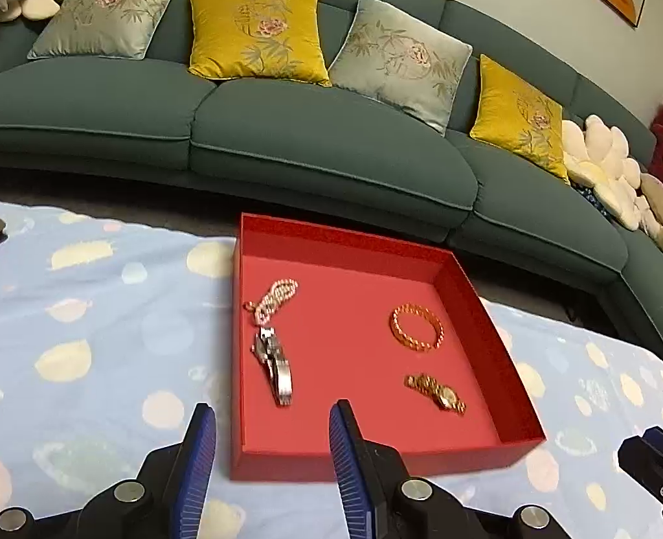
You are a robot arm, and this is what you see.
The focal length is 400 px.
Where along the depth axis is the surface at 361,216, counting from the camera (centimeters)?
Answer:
Roughly 102.1 cm from the viewpoint.
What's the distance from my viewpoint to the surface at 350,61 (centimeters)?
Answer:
Looks like 117.0 cm.
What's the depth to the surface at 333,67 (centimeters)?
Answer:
I'd estimate 119.2 cm.
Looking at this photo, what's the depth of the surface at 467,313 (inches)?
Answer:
I'd say 15.8 in.
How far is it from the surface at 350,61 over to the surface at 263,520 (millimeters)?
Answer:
It comes to 1270 mm.
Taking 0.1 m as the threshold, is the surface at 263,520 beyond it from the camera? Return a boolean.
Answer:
true
